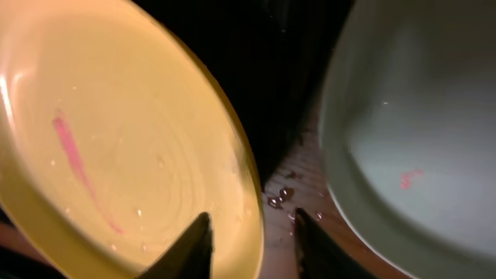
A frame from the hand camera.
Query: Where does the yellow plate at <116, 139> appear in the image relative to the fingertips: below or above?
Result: In the image, the yellow plate at <116, 139> is above the fingertips.
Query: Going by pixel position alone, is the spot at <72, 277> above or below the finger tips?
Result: The spot at <72, 277> appears below the finger tips in the picture.
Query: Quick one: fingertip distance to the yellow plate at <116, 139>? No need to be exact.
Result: I'd put it at 9cm.
